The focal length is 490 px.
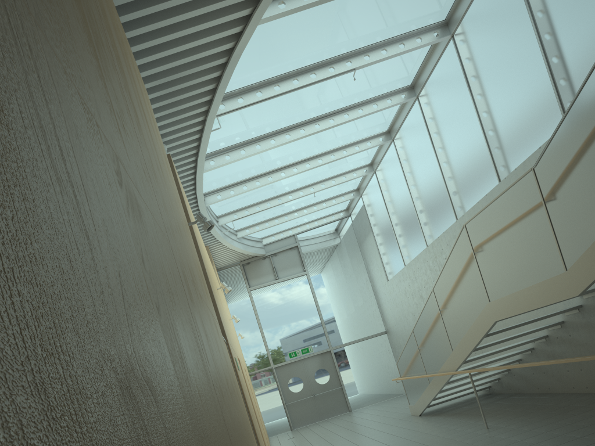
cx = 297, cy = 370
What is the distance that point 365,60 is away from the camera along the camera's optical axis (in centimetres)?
770

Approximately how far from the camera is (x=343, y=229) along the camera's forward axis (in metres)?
16.3

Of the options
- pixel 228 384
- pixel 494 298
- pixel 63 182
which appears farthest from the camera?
pixel 494 298

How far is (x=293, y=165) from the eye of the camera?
10998 mm

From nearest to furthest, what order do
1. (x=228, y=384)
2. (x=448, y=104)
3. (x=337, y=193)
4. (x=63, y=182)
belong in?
(x=63, y=182)
(x=228, y=384)
(x=448, y=104)
(x=337, y=193)

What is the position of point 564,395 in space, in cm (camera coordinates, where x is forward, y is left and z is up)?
(755, -408, -38)

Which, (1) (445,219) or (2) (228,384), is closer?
(2) (228,384)

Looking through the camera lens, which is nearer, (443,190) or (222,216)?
(443,190)

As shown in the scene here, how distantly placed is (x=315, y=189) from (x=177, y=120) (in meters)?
6.44

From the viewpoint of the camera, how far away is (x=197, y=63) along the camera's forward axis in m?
5.79

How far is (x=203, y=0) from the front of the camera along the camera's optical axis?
16.2 ft

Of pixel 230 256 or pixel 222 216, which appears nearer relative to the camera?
pixel 222 216

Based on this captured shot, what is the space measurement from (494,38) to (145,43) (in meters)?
4.84

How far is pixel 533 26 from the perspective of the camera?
6113 mm

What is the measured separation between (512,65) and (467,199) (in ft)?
7.96

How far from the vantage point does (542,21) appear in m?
5.96

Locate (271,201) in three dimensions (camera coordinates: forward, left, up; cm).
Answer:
(1267, 68, 434)

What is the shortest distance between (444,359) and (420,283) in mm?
4606

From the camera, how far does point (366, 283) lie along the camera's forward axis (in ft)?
53.3

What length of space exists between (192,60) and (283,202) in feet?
23.4

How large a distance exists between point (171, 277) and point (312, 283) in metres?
14.8

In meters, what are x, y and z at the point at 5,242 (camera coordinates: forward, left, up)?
(0.39, 0.23, 0.10)

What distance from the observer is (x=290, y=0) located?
19.3 feet
